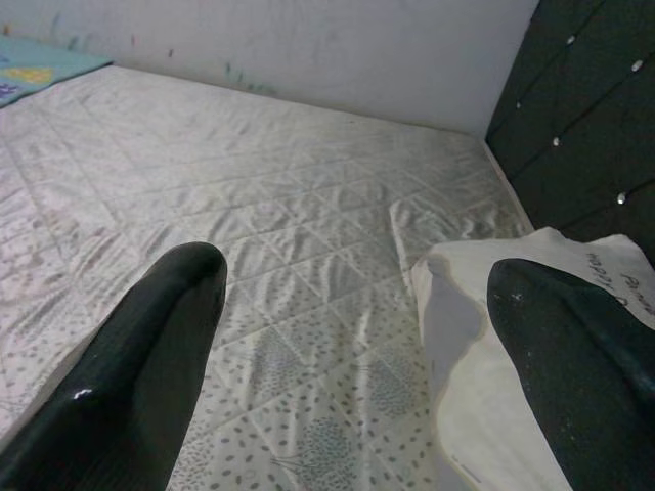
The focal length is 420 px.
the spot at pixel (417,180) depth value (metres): 0.990
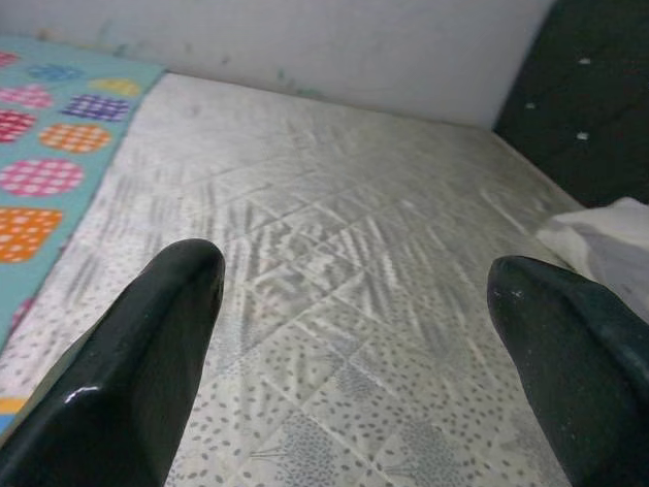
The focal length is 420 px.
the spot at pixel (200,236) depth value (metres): 0.683
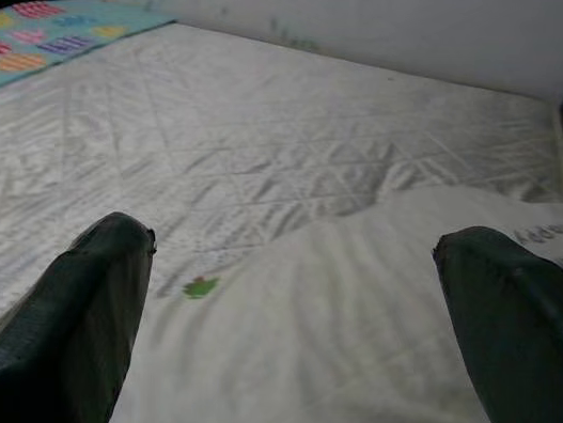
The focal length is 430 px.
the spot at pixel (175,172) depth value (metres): 0.765
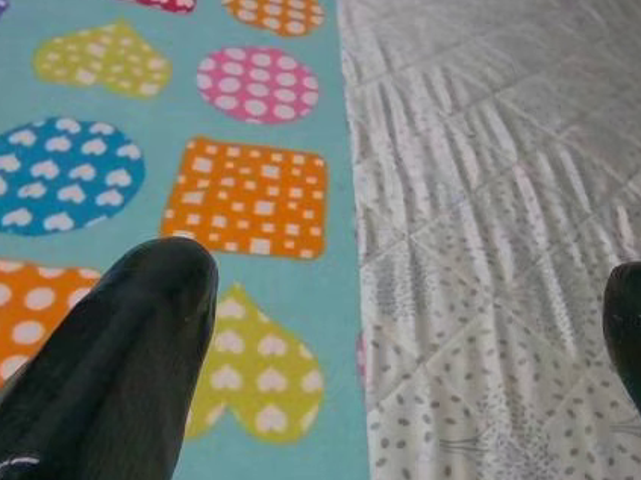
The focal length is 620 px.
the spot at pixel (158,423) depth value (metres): 0.080
